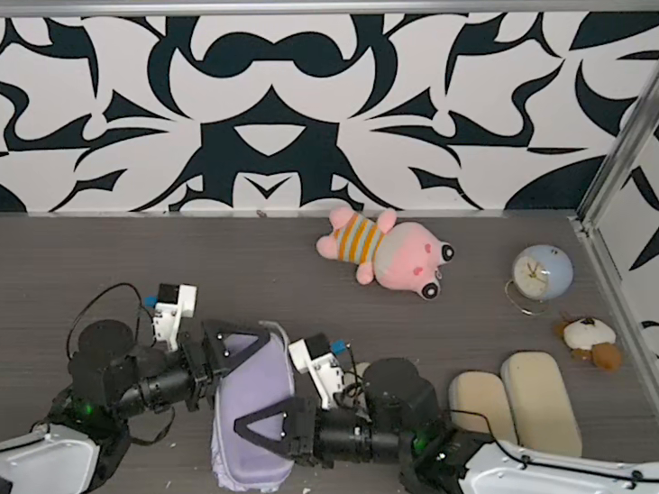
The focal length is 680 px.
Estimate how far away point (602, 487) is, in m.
0.521
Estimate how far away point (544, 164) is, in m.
1.198
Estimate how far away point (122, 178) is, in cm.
121.7
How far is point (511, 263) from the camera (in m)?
1.096
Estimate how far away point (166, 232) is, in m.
1.264
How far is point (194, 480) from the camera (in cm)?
91.9
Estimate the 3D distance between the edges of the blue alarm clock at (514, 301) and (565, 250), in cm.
10.9
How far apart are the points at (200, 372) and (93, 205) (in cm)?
61.9
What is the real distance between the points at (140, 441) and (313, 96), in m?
0.626
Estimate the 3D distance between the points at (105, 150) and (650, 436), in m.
0.944
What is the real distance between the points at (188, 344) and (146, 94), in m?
0.504
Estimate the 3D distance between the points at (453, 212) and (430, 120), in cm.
20.4
